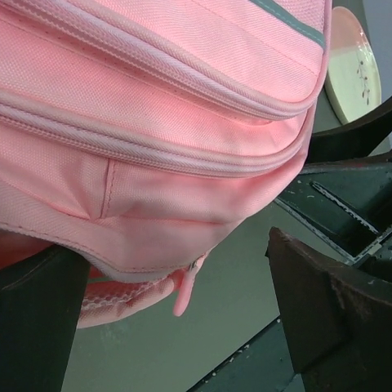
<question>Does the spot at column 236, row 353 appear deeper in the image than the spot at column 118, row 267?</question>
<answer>yes</answer>
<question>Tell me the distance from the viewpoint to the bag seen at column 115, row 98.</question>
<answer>It's 3.6in away.</answer>
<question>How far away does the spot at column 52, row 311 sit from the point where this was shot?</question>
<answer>4.0in, roughly.</answer>
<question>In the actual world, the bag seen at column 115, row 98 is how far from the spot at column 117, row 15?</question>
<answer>~0.9in</answer>
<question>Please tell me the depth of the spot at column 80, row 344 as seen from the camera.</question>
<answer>I'd say 7.5in.</answer>
